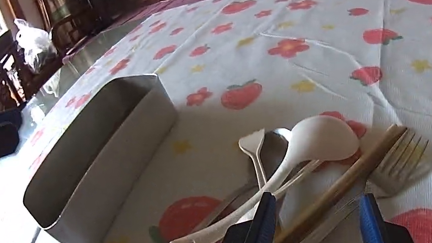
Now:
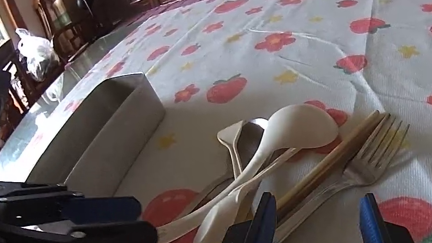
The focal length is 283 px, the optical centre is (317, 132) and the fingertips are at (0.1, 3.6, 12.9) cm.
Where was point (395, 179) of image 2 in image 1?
[414, 191]
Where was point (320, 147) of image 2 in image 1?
[343, 159]
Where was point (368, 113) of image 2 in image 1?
[386, 127]
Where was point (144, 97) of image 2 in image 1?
[158, 100]
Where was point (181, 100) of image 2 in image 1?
[194, 104]
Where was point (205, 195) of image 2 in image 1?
[227, 204]
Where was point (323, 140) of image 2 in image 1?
[346, 152]
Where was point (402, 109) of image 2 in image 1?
[418, 123]
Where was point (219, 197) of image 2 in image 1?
[244, 207]
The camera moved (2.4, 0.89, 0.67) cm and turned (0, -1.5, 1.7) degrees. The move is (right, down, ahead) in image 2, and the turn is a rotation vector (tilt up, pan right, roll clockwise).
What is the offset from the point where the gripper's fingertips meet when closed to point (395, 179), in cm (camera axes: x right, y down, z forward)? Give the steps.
In image 1: (414, 191)
Lens distortion: too large to triangulate
Depth ≈ 18.7 cm
Right of the camera ≈ 5.3 cm
Down from the camera ≈ 3.2 cm
From the fingertips = (right, down, depth) - fingertips = (5.3, 3.2, 18.7) - (0.1, 3.6, 12.9) = (5.2, -0.4, 5.8) cm
Between the fingers? no
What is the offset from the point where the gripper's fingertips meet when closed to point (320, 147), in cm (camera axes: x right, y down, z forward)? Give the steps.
In image 1: (343, 159)
Lens distortion: small
Corrected for the turn = (343, 159) rotated by (0, 1.5, -1.7) degrees = (351, 158)
Shift in x = 351 - 320 = 31 px
Pixels from centre = 351 - 317 = 34 px
Depth = (focal length × move right - pixels from centre × move ahead) / shift = (283 × 2.4 - 34 × 0.67) / 31 = (679.2 - 22.78) / 31 = 656.42 / 31 = 21.2 cm
Right of the camera = (x - centre x) × depth / focal length = (320 - 317) × 21.2 / 283 = 0.2 cm
Down from the camera = (y - centre y) × depth / focal length = (147 - 132) × 21.2 / 283 = 1.1 cm
From the fingertips = (right, down, depth) - fingertips = (0.2, 1.1, 21.2) - (0.1, 3.6, 12.9) = (0.1, -2.5, 8.3) cm
Between the fingers? no
